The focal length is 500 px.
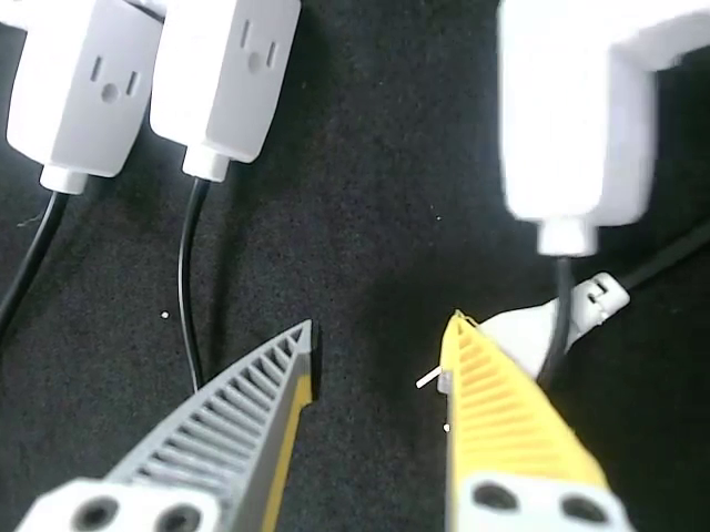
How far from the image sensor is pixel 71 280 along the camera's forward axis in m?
0.167

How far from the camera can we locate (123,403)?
162 mm

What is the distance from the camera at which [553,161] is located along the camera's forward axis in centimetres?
9.7

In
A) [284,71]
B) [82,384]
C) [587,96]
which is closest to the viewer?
[587,96]

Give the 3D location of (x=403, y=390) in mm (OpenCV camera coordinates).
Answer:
(17, 36, 139)

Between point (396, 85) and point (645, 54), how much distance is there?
0.063m

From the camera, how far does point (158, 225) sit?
15.9 centimetres

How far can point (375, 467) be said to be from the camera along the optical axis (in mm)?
141

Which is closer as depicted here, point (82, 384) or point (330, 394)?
point (330, 394)

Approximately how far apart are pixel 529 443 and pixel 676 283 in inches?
2.44

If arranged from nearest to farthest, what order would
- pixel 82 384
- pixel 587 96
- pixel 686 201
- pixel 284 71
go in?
pixel 587 96
pixel 686 201
pixel 284 71
pixel 82 384

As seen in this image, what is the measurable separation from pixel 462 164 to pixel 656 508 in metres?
0.098

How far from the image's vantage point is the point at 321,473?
145mm

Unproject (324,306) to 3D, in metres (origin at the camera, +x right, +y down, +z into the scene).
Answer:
(-0.005, 0.014, 0.144)

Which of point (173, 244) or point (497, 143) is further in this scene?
point (173, 244)

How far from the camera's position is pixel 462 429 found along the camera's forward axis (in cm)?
9.7

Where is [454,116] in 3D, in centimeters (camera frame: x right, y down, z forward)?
(3.0, -3.8, 13.5)

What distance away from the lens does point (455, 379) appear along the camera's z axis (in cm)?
10.9

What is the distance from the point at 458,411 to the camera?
101 mm

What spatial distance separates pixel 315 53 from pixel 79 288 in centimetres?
10.6

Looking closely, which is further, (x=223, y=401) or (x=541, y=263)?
(x=541, y=263)

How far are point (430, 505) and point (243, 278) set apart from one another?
82 mm

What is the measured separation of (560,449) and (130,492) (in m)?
0.071
